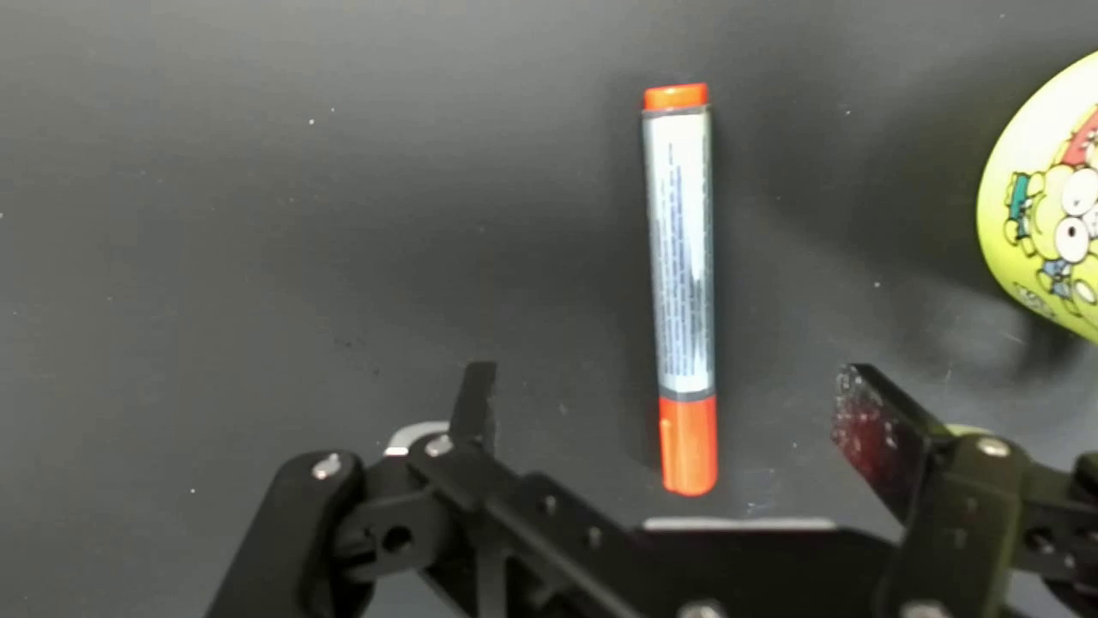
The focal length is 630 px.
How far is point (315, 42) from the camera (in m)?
0.185
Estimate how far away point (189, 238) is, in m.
0.207
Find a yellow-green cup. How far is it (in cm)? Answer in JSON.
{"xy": [1039, 185], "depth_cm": 16.4}
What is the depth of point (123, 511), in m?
0.243
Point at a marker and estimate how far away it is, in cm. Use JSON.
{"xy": [676, 104], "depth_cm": 16.8}
